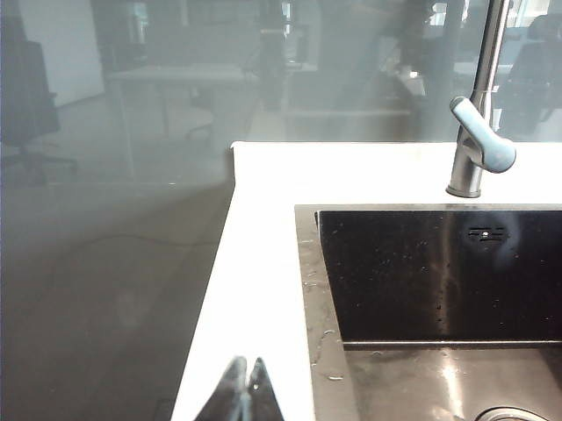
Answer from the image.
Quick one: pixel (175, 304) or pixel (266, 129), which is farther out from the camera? pixel (175, 304)
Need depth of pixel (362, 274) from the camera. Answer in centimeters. approximately 51.9 cm
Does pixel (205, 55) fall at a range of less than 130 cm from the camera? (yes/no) yes
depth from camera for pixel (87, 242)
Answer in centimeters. approximately 64.5 cm
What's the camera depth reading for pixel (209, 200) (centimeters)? approximately 63.2 cm
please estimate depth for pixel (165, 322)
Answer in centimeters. approximately 71.0 cm
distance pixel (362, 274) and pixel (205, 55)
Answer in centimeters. approximately 36.6 cm
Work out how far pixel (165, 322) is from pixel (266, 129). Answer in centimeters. approximately 38.7 cm
